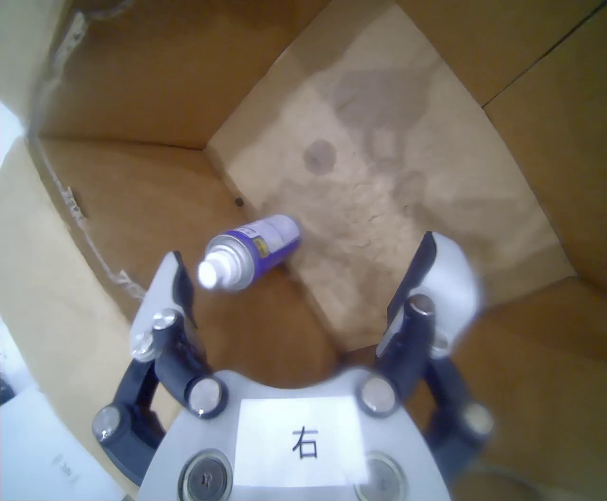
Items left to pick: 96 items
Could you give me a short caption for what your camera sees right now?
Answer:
An open gripper reaches into a stained cardboard box with a single container lying inside.
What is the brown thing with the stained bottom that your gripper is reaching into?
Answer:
It is a cardboard box.
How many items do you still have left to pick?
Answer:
I have 96 items left to pick.
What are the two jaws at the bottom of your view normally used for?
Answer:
Gripping and picking up objects.
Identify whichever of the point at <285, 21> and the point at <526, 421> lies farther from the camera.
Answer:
The point at <285, 21>
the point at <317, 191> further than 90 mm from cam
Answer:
Yes
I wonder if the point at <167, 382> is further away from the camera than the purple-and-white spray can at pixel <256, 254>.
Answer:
No
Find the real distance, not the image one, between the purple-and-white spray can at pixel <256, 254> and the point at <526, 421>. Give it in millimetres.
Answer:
184 mm
